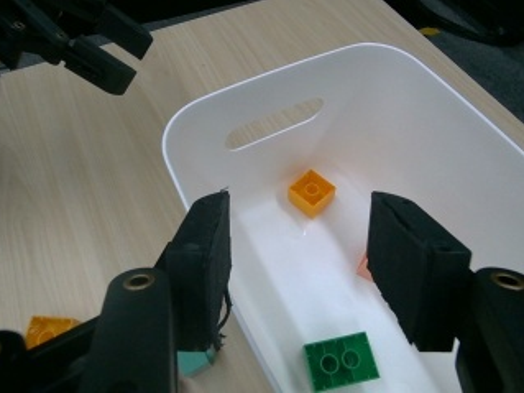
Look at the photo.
Which direction of camera yaw, right or left, would bring the bin @ 431,106 closer to the middle of the image?
=> right
Splitting the image down the middle and listing items per half, on which half's list, right or left, does the bin @ 431,106 appear?
=> right
